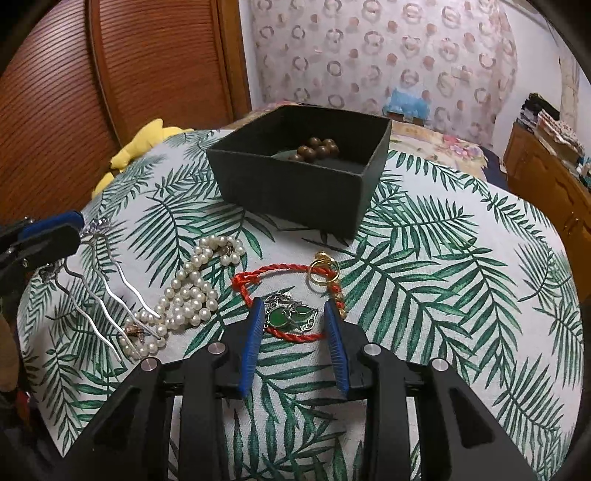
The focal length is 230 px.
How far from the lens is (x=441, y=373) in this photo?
5.8 cm

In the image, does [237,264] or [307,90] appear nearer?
[237,264]

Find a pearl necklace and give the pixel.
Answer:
(188, 292)

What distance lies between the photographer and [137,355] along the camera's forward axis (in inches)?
4.50

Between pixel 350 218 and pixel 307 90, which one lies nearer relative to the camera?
pixel 350 218

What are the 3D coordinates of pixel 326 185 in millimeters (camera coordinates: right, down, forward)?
(20, -40, 135)

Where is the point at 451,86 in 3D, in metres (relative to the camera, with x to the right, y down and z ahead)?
(1.241, -1.284, 1.107)

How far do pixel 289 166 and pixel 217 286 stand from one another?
9.3 cm

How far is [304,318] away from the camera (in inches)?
5.09

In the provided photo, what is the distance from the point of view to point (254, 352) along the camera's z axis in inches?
3.48

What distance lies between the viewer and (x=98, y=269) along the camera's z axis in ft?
0.547

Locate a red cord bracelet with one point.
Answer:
(273, 274)

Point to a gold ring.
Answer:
(321,270)

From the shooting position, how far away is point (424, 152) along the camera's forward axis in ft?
2.772

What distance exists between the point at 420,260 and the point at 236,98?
56.86 inches

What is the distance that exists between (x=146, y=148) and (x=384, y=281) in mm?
708

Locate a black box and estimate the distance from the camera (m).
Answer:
(288, 192), 0.156 m

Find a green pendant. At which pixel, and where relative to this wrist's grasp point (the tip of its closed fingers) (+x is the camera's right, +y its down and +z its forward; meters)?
(292,316), offset (-0.002, 0.003, 0.001)

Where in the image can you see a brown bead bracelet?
(318, 148)

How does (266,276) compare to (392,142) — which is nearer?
(266,276)

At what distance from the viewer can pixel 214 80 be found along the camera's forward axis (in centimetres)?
93.7

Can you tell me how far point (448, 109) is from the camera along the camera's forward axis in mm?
1257

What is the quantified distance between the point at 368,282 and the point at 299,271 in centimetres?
4.6
